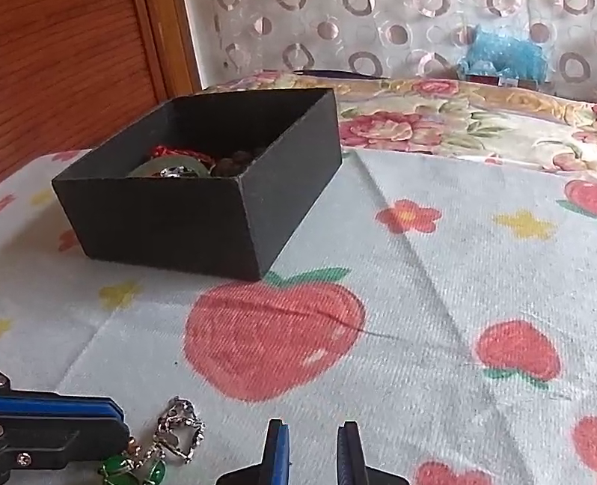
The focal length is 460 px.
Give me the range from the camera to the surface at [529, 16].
about 160.6 cm
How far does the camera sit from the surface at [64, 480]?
about 14.2 cm
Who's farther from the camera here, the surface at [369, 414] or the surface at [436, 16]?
the surface at [436, 16]
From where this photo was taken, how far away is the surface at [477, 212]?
about 24.7 cm
